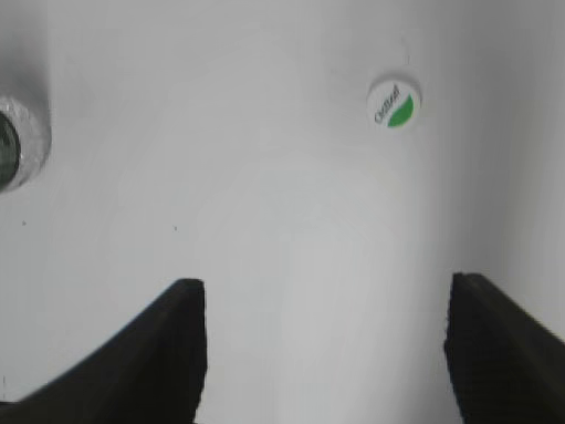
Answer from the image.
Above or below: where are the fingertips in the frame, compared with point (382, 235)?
below

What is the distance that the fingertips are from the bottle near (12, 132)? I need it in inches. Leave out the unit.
10.6

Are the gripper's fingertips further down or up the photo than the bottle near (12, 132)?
down

